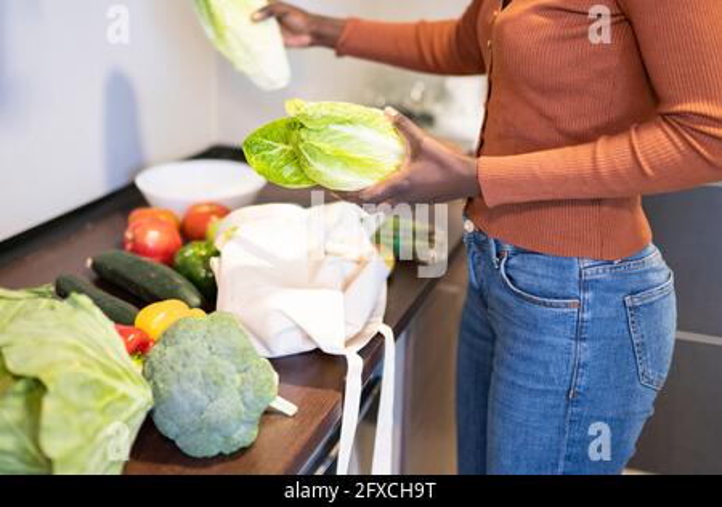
Along whichever side is longest, how long is the white ceramic bowl? 0.24 metres
What would a ruler say the red tomato at pixel (153, 239) is, lengthwise? 0.09 metres
Which of the yellow bell pepper and the white ceramic bowl is at the front, depth-wise? the yellow bell pepper
For a 0.026 metres opening, is the zucchini at pixel (145, 278) narrow enough? Reply YES or NO. NO
